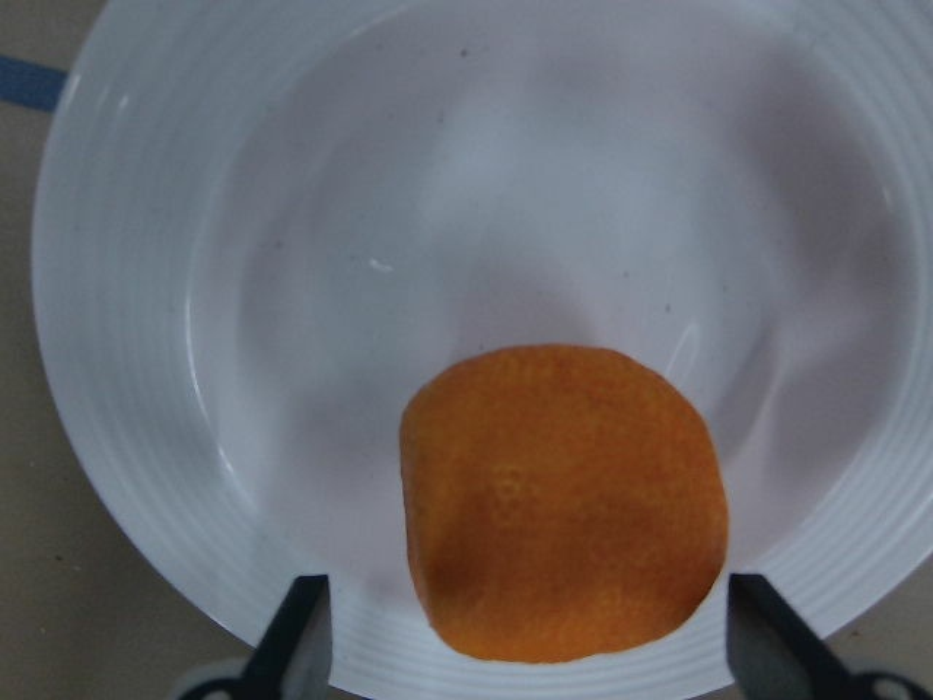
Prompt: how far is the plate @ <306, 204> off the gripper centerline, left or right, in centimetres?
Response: Left 4.9 cm.

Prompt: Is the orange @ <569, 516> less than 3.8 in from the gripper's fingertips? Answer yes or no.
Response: Yes.

